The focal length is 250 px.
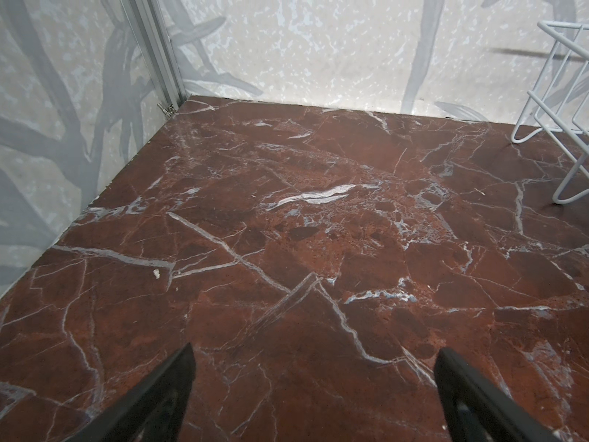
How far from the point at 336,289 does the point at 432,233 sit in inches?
4.29

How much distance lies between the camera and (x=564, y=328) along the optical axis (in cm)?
16.5

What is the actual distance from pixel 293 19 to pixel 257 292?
1.158 ft

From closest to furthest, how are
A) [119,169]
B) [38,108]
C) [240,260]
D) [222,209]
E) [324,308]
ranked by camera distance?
[324,308] → [240,260] → [222,209] → [38,108] → [119,169]

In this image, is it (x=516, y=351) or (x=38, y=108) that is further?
(x=38, y=108)

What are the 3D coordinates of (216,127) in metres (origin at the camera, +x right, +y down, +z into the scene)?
(-0.103, -0.118, 0.345)

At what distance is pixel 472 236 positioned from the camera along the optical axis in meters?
0.219

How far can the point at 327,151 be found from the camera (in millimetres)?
307

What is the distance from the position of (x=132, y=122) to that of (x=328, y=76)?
0.302m

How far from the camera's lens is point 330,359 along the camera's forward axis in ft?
0.528

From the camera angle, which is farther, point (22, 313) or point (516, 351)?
point (22, 313)

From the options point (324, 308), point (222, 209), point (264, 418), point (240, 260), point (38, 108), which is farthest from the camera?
point (38, 108)

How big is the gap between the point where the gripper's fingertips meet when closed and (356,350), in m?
0.082

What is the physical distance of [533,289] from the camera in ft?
0.607

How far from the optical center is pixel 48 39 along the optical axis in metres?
0.277

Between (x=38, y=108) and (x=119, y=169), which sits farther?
(x=119, y=169)

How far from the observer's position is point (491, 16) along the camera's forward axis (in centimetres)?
30.5

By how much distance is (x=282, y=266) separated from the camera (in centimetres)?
20.5

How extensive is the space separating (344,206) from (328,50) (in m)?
0.254

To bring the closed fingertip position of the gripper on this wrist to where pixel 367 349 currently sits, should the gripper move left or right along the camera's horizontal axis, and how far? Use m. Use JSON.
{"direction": "right", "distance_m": 0.042}

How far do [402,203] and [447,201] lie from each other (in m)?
0.050

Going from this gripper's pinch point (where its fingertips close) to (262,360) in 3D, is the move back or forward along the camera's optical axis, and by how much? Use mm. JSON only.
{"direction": "forward", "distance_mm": 68}

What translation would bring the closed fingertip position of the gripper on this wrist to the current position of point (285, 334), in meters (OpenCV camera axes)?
(-0.013, 0.023, 0.077)

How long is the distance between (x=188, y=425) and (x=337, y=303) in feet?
0.366

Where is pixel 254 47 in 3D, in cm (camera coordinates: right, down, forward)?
(-5.9, -24.6, 38.1)

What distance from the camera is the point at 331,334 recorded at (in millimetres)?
170

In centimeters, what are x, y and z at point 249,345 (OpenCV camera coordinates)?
(-2.9, 7.8, 16.9)
